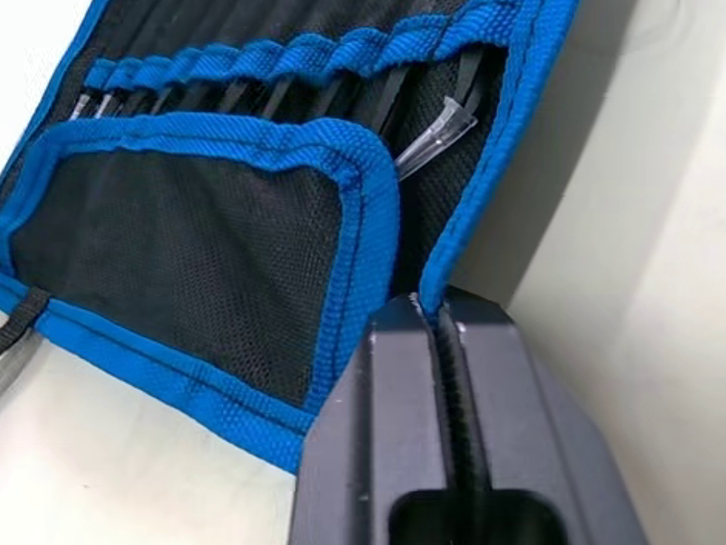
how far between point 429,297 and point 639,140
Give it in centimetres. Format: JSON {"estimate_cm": 4.8}
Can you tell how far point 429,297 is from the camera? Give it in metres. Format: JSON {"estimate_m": 0.095}
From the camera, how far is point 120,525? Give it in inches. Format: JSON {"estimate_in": 5.5}
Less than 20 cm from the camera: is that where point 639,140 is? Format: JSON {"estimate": true}
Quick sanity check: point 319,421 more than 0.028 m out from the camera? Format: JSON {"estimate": true}
